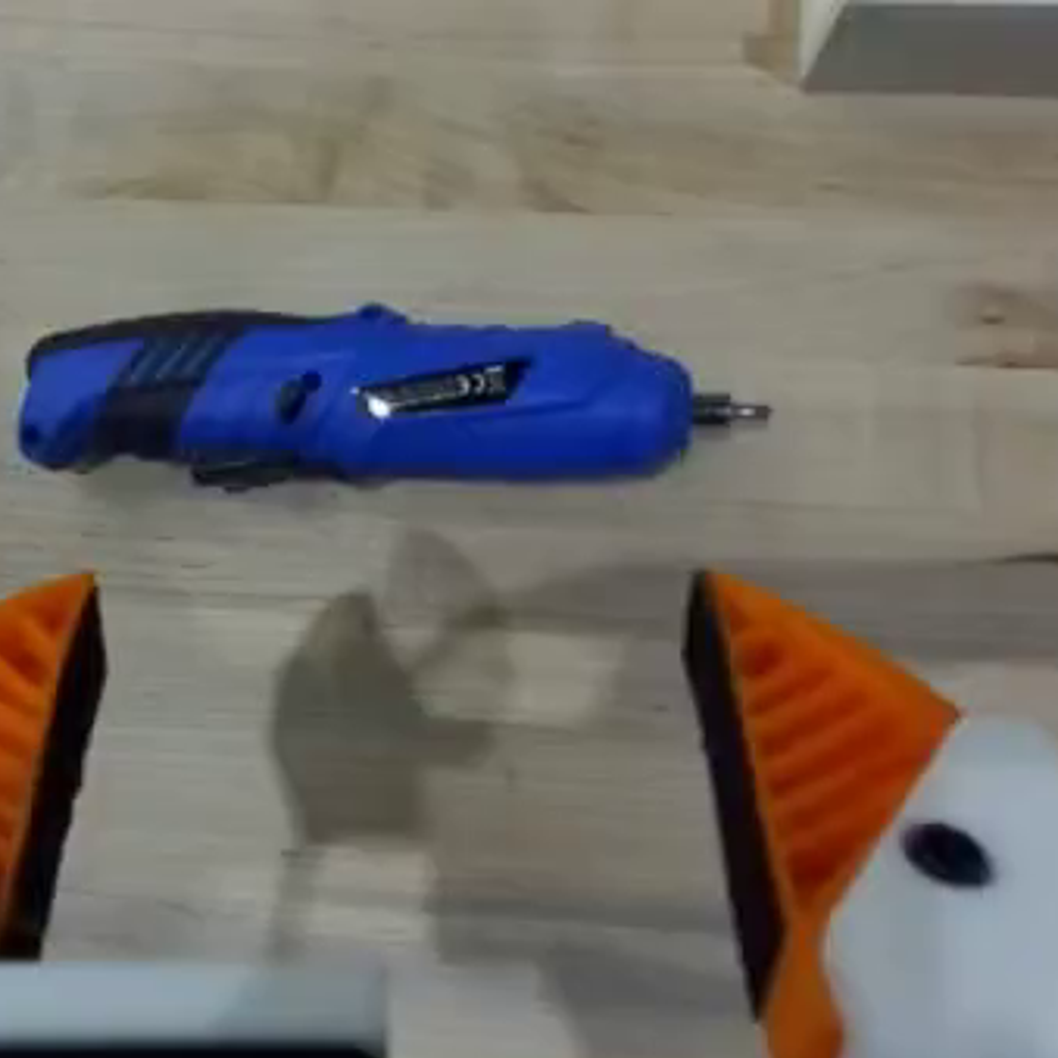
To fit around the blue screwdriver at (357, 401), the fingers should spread 51 millimeters.
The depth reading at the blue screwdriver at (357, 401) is 331 millimeters.
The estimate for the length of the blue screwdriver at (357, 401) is 201 millimeters.
